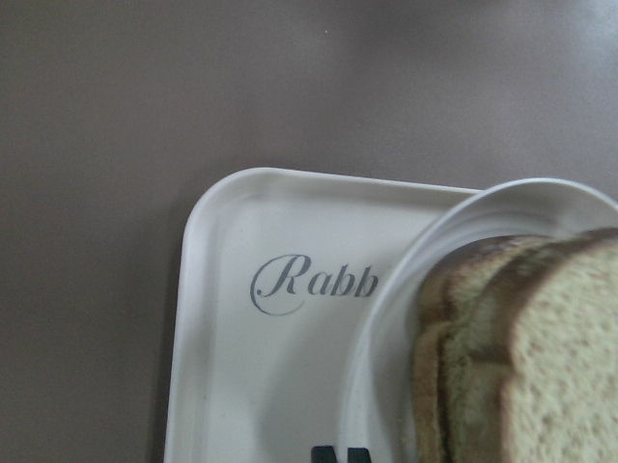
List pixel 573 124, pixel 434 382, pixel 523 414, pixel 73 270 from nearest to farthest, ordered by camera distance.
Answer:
pixel 523 414 < pixel 434 382 < pixel 73 270 < pixel 573 124

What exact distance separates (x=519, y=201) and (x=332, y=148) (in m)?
0.093

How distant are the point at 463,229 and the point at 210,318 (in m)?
0.120

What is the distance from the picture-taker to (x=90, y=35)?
207 mm

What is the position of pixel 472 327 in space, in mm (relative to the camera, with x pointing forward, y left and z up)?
(159, -58, -33)

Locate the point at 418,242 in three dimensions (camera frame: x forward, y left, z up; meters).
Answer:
(0.195, -0.047, -0.004)

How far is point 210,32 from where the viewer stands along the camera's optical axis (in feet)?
0.724

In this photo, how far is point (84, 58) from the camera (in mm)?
205

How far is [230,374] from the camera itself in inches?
7.87

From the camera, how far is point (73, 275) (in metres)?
0.192

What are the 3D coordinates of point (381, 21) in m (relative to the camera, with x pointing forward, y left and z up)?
(0.244, -0.039, 0.116)

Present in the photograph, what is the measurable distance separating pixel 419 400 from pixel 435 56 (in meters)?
0.182

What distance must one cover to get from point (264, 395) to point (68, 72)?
17.1 centimetres

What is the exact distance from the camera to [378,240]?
22.5 centimetres

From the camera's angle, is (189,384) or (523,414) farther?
(189,384)

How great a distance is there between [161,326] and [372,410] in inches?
3.80

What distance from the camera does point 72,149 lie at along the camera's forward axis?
0.199 m

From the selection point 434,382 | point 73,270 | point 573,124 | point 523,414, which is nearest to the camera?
point 523,414

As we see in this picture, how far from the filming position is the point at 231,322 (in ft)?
0.667

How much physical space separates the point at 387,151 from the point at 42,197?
6.44 inches

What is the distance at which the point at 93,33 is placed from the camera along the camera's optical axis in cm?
20.7

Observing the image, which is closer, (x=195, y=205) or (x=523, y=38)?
(x=195, y=205)
